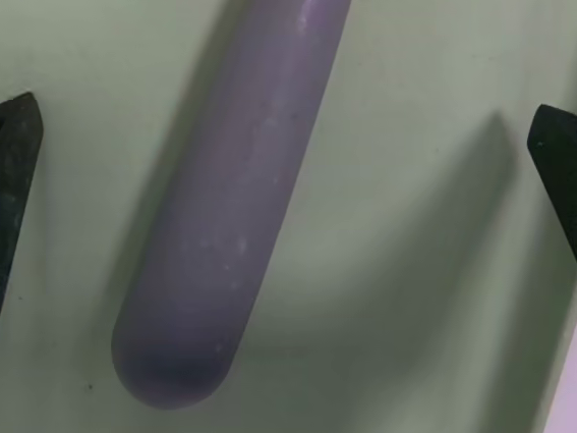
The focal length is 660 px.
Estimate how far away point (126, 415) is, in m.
0.14
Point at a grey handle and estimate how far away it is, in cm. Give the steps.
Pixel: (216, 225)
Edge pixels: (178, 168), (286, 208)
Apparent span = √((286 − 178)² + (208 − 168)²) = 115 px
Physical span ≈ 2.1 cm
Distance = focal length × physical span ÷ apparent span = 660 × 2.1 ÷ 115 = 12.1 cm
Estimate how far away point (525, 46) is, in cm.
13.1
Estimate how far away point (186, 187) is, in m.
0.12
